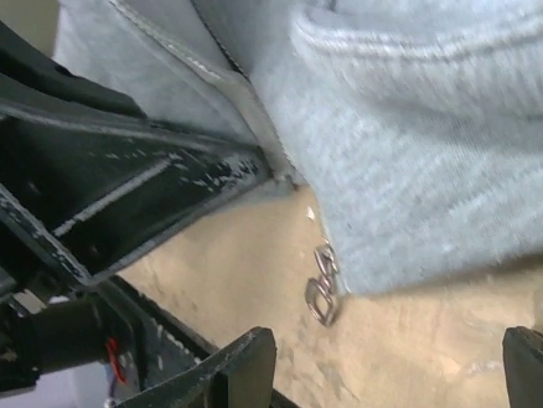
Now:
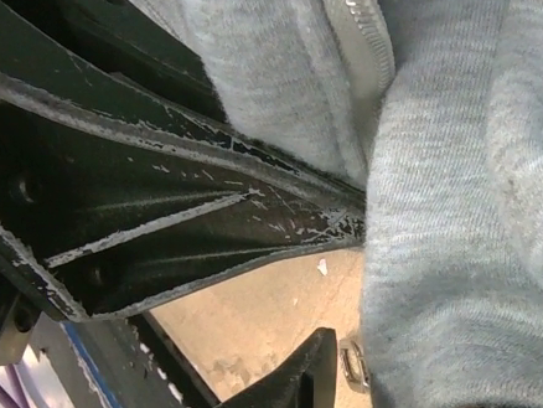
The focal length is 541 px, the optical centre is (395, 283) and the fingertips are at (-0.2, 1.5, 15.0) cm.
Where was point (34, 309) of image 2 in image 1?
[57, 279]
